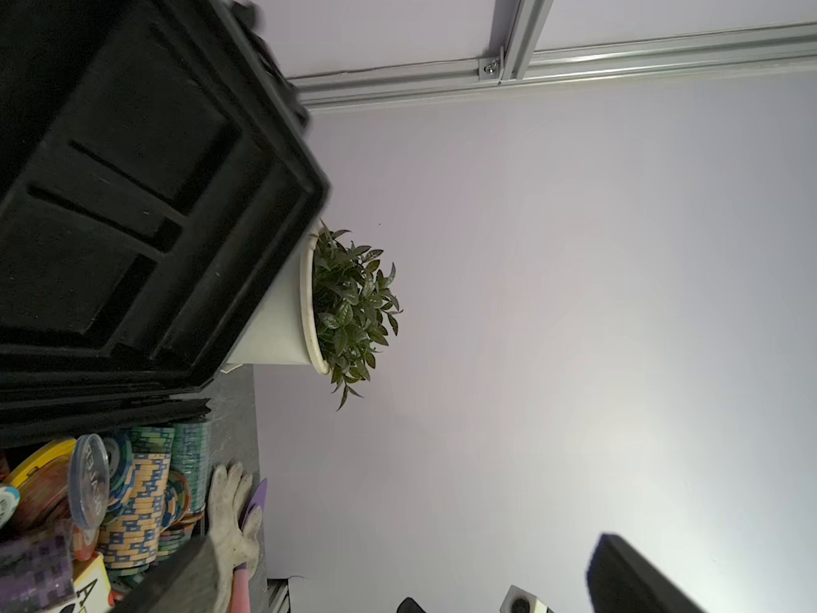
From the end effector fingertips to the smooth white pot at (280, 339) it is 0.354m.
